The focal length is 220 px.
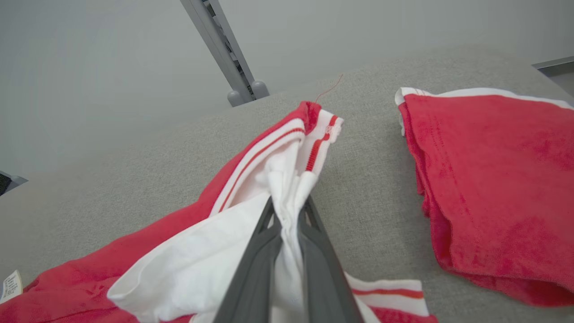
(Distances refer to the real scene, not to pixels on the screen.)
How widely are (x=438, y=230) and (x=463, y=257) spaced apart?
0.056 ft

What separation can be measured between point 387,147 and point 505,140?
0.273ft

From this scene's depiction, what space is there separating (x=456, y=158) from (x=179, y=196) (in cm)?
25.2

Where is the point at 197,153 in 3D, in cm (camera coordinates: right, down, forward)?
(-11.5, -0.8, 28.3)

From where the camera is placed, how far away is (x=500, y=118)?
0.466 ft

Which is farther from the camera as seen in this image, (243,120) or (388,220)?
(243,120)

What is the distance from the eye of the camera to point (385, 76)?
26.5 centimetres

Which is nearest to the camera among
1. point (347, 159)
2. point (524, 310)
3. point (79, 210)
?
point (524, 310)

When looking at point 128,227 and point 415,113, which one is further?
point 128,227

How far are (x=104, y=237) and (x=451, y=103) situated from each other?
0.363 m

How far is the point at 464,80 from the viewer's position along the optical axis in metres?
0.226

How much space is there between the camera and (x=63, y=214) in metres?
0.305

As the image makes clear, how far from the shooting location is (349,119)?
0.239m

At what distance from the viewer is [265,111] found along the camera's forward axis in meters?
0.295

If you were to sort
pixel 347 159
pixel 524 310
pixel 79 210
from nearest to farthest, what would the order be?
pixel 524 310
pixel 347 159
pixel 79 210

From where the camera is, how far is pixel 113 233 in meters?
0.245

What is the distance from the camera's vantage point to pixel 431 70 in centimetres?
24.8

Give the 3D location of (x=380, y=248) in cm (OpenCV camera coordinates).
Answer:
(6.7, 6.4, 15.9)

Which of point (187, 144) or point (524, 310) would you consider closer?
point (524, 310)

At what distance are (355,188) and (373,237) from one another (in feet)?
0.138

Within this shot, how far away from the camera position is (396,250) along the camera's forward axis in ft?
0.510

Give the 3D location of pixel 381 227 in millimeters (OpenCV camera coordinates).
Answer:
(72, 51, 167)

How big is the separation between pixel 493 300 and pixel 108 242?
0.338m
